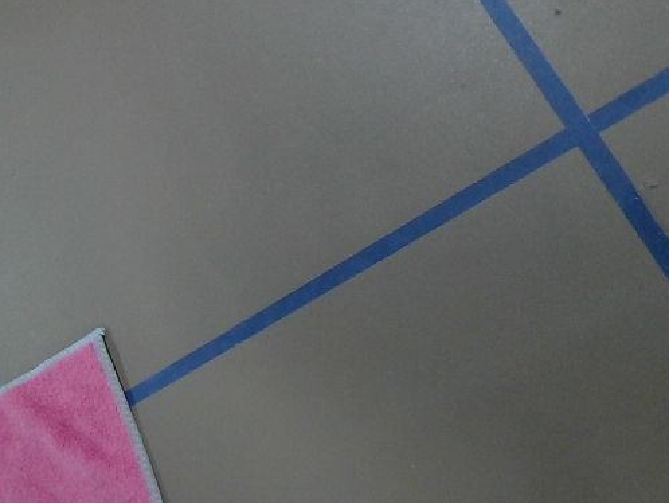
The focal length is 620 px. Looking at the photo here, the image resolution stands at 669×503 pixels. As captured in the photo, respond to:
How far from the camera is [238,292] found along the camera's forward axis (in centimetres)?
35.3

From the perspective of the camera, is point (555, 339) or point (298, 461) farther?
point (298, 461)

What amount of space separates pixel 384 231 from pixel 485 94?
85 millimetres

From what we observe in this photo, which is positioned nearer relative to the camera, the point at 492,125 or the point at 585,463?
the point at 585,463

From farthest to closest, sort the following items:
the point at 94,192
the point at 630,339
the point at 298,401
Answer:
the point at 94,192, the point at 298,401, the point at 630,339

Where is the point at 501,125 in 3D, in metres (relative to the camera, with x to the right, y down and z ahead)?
(0.082, -0.062, 0.310)

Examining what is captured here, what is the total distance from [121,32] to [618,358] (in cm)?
35.8

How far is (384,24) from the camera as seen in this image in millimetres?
340

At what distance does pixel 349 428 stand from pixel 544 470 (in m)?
0.093

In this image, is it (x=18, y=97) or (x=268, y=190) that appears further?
(x=18, y=97)

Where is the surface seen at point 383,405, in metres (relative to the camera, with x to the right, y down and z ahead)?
(0.024, 0.077, 0.315)

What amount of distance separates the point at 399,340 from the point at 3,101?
0.347 meters

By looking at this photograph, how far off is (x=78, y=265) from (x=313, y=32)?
0.212 m

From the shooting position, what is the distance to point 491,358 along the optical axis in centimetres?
29.8

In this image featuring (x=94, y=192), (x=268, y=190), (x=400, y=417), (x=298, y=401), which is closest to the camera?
(x=400, y=417)

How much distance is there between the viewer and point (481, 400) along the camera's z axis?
0.298 metres

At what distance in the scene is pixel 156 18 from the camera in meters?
0.403

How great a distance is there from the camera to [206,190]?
0.371 metres

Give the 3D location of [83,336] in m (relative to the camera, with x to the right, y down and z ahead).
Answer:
(-0.161, 0.055, 0.392)

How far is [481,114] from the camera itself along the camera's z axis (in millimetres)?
314

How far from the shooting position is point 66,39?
1.416 ft

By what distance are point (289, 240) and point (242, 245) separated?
0.100ft

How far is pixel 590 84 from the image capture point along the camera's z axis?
0.297m
